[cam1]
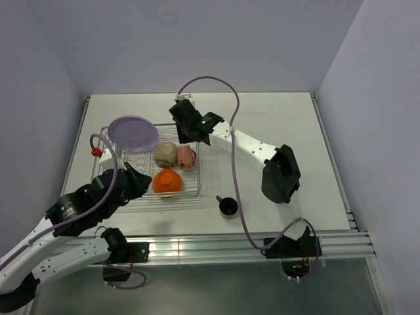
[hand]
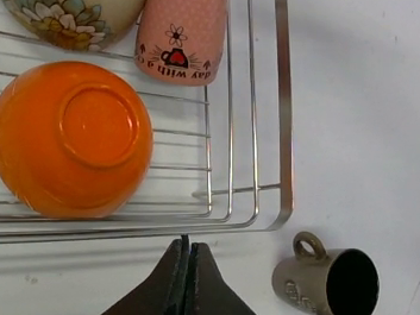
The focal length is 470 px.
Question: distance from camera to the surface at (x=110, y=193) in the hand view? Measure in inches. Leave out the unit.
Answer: 12.4

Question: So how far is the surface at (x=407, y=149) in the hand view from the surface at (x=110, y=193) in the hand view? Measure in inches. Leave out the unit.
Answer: 16.9

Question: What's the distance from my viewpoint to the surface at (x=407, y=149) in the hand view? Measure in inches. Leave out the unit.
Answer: 23.5

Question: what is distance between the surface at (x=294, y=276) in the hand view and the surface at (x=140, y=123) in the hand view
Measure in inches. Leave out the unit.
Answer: 8.1

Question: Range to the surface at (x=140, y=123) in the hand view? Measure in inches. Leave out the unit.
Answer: 12.6

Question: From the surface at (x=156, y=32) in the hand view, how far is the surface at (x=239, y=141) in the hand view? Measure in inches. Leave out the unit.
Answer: 6.1

